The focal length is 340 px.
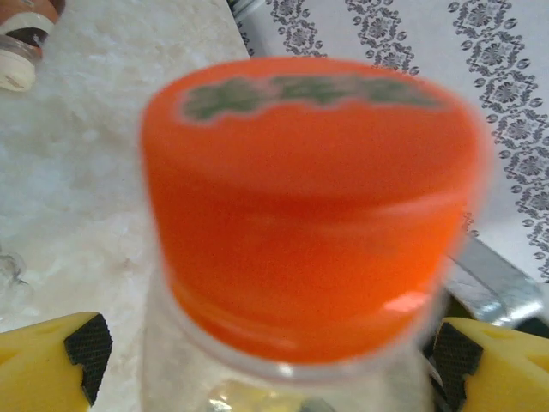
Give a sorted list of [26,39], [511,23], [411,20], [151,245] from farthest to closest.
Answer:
[411,20], [511,23], [151,245], [26,39]

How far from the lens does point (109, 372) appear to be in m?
0.284

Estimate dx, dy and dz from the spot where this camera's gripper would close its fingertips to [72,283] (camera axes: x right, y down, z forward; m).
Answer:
(-0.166, 0.029, 0.187)

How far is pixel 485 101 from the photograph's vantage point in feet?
1.687

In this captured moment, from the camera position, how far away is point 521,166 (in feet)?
1.699

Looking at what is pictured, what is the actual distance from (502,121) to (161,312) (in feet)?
1.805

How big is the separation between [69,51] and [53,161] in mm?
124

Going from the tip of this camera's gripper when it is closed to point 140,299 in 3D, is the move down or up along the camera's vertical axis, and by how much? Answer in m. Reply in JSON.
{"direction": "down", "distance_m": 0.053}

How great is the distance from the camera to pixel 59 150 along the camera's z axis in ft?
0.991

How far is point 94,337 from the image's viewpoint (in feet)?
0.286

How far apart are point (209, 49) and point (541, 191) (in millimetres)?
557

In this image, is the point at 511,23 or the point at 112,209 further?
the point at 511,23

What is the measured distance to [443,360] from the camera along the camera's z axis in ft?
0.295

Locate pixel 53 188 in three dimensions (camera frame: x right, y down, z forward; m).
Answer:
(-0.186, -0.018, 0.289)

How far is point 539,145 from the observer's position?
0.497 metres

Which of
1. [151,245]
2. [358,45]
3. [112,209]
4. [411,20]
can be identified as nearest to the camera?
[112,209]

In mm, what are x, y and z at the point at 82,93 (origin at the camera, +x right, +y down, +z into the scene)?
(-186, -116, 334)

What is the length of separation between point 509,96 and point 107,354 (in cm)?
60.8

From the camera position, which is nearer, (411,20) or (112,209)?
(112,209)

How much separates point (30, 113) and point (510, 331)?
0.357m

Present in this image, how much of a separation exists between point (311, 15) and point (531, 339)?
0.650m

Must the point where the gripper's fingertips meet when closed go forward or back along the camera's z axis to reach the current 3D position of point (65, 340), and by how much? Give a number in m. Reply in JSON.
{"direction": "back", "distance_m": 0.019}

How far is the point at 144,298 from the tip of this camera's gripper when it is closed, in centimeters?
26.9

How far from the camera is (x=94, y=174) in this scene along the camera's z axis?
32.1 centimetres

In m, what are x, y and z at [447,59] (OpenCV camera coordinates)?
(0.279, -0.233, 0.523)

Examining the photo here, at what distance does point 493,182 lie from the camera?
0.543 m

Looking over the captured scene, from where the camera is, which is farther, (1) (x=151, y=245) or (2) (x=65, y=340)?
(1) (x=151, y=245)
